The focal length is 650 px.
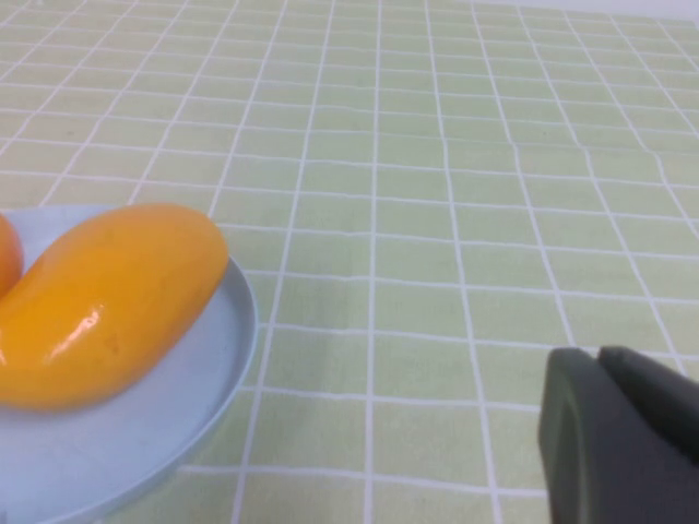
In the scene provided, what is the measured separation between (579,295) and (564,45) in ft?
1.159

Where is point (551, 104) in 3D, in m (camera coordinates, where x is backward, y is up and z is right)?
(-0.510, 0.127, 0.162)

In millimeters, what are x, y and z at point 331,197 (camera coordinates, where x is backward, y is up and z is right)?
(-390, 43, -5)

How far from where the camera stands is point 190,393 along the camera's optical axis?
0.270 metres

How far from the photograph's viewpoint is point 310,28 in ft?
1.916

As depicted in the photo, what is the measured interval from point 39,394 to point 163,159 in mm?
201

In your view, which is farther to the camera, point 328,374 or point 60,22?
point 60,22

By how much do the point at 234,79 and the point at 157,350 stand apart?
29.5 cm

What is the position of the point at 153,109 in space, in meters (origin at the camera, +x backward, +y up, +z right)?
(-0.454, 0.110, -0.128)

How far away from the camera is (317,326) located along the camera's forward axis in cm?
30.7

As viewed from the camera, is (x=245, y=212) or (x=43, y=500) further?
(x=245, y=212)

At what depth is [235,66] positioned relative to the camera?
515 millimetres

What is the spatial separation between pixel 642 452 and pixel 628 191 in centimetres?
37.8

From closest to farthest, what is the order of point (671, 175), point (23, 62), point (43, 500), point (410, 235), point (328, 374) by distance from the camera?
point (43, 500) < point (328, 374) < point (410, 235) < point (671, 175) < point (23, 62)

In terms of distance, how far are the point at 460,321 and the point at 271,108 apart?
0.231 meters

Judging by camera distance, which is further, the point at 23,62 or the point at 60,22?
the point at 60,22

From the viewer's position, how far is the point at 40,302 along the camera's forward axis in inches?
9.53

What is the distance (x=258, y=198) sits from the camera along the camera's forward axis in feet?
1.256

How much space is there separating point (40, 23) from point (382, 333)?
437 mm

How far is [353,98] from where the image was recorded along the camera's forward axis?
0.490 m

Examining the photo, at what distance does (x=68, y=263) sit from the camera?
254 mm

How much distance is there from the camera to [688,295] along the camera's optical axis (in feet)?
1.141

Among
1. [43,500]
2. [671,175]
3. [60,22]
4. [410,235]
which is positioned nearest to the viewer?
[43,500]
